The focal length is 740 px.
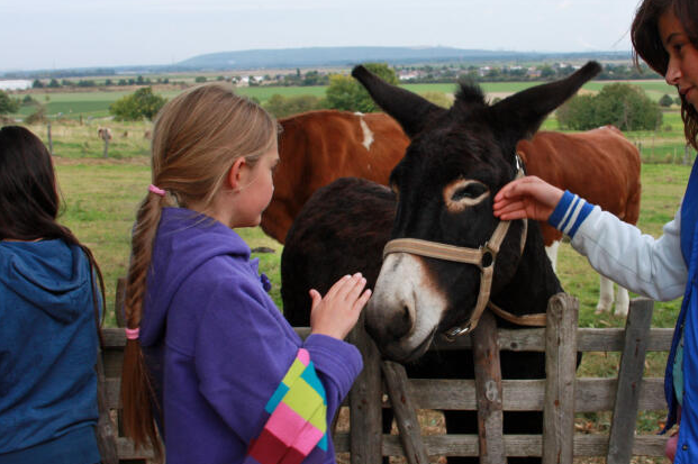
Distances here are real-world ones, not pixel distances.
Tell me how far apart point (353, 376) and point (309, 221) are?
111 inches

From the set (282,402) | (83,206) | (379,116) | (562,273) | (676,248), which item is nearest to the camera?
(282,402)

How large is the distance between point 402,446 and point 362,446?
16cm

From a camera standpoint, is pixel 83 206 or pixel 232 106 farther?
pixel 83 206

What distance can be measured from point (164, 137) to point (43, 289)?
83 cm

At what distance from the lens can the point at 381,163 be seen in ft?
28.1

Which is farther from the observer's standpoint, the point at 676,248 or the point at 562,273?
the point at 562,273

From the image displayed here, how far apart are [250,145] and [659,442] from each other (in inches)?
81.4

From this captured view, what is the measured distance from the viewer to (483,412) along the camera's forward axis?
288cm

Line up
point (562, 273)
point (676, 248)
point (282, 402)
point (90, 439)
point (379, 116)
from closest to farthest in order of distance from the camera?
point (282, 402)
point (676, 248)
point (90, 439)
point (379, 116)
point (562, 273)

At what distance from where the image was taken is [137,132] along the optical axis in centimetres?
4105

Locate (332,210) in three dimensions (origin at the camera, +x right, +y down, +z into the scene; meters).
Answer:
(-0.10, -0.13, 4.61)

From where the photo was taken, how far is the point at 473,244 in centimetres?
259

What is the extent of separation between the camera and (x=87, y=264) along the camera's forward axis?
2711mm

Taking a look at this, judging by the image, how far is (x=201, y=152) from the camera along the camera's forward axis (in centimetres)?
199

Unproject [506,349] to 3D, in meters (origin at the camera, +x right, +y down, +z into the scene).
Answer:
(0.65, 0.49, 3.01)

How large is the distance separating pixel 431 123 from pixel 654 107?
39862 millimetres

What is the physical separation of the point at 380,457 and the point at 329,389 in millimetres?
1253

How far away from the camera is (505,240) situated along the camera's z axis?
8.87ft

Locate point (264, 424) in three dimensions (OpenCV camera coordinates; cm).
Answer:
(-20, 46, 178)

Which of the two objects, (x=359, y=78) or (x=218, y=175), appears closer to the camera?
(x=218, y=175)

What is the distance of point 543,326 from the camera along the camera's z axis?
116 inches

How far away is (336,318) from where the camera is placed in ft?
6.44
